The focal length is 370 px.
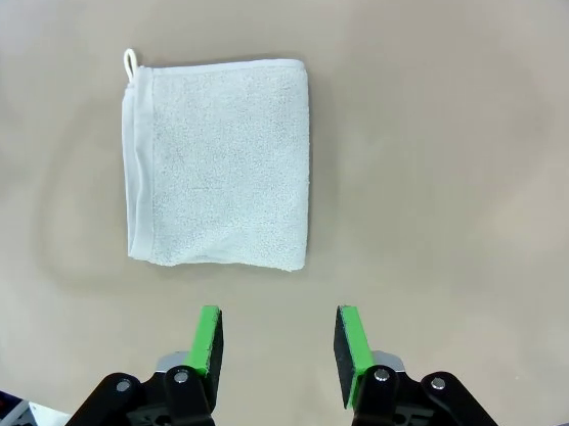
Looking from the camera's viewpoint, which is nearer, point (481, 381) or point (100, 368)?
point (481, 381)

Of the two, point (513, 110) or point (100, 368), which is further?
point (100, 368)

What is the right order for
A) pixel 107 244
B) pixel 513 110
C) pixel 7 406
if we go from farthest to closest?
pixel 7 406, pixel 107 244, pixel 513 110

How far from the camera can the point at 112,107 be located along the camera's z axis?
33.8 centimetres

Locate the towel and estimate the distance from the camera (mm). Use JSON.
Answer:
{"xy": [218, 160], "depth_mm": 337}

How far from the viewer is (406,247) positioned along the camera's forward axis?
1.107 feet

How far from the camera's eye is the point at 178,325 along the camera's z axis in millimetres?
375

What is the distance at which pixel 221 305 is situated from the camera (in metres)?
0.366

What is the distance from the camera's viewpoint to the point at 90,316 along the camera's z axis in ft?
1.267

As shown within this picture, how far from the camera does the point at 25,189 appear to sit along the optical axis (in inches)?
14.36

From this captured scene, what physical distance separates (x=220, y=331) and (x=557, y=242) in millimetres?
367

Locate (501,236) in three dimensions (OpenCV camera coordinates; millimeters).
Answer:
(217, 22, 326)

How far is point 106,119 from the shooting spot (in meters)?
0.341

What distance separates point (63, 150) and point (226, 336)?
10.59 inches

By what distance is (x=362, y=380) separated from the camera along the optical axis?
97mm

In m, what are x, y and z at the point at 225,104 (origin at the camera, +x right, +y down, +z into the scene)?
(-0.053, -0.099, 0.326)

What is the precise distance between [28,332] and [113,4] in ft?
1.416

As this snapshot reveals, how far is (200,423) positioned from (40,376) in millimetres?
511
